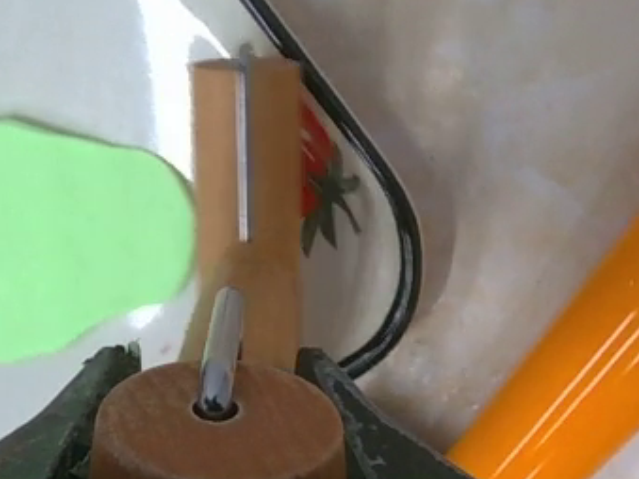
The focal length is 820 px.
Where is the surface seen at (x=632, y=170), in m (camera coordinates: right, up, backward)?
(0.083, 0.018, -0.228)

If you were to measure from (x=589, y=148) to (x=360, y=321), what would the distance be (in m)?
0.088

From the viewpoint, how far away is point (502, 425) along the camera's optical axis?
22.9 cm

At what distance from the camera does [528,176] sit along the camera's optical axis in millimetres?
239

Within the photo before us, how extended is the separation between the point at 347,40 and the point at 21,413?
0.209 metres

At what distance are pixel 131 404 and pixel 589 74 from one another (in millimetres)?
172

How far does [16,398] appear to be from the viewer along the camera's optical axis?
334mm

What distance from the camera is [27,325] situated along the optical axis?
320 mm

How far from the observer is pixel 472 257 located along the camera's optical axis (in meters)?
0.250

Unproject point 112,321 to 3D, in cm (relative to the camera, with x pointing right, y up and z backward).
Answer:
(-7.9, -3.1, -30.4)

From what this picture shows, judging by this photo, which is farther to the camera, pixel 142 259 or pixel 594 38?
pixel 142 259

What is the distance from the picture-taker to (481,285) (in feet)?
0.825

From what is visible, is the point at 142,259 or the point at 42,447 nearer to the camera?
the point at 42,447

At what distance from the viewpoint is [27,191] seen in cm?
30.2

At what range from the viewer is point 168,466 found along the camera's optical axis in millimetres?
88

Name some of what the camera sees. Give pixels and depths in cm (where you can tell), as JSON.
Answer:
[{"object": "strawberry tray", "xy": [65, 21], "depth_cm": 28.0}, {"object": "wooden rolling pin", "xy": [244, 198]}]

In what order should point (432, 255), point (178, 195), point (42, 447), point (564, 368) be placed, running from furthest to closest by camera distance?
1. point (178, 195)
2. point (432, 255)
3. point (564, 368)
4. point (42, 447)

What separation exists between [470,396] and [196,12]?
150 mm
